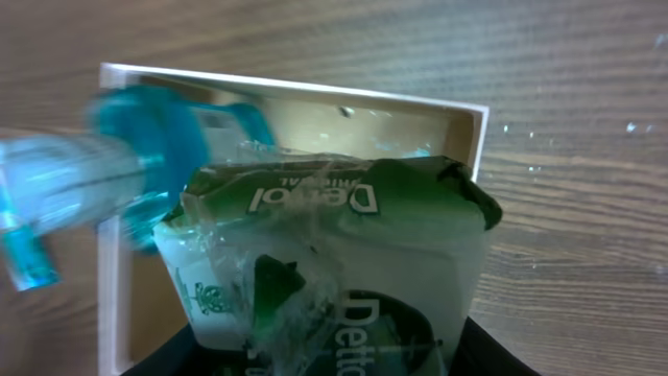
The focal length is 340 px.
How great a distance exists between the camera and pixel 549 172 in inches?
9.08

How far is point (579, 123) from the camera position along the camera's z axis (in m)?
0.222

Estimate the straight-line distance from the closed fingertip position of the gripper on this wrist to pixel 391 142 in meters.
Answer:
0.170

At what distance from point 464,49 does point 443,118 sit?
48 mm

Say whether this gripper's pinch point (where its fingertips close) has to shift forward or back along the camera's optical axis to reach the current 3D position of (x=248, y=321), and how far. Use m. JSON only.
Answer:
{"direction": "back", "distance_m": 0.037}

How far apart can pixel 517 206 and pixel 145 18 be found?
1.043ft

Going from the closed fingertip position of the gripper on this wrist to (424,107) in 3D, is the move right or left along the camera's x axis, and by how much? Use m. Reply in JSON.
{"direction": "right", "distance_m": 0.064}

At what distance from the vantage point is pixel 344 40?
24.2 cm

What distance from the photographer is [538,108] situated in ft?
0.740

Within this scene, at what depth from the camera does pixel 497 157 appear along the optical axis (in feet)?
0.772

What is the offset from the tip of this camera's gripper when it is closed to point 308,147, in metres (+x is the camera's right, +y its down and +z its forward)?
(-0.017, -0.064, 0.162)

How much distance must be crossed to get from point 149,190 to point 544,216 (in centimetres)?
24.5

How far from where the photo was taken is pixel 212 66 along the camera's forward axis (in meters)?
0.264

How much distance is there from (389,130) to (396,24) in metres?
0.073

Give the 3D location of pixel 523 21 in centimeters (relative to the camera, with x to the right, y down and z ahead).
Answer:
(12.6, -10.8, 21.9)

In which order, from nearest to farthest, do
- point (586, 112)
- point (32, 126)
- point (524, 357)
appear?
point (586, 112) < point (524, 357) < point (32, 126)

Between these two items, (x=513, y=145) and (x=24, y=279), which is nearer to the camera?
(x=513, y=145)

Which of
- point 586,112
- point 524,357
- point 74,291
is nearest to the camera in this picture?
point 586,112

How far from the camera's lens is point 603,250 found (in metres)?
0.232

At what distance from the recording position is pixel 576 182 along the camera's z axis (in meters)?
0.228

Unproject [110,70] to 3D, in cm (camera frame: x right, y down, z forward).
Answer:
(-18.5, -9.7, 28.1)

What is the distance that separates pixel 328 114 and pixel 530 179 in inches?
5.88

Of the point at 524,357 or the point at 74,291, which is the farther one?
the point at 74,291

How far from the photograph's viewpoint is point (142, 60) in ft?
0.900

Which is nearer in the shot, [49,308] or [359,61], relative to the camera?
[359,61]

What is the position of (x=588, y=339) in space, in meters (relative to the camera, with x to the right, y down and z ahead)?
(0.186, 0.111, 0.243)
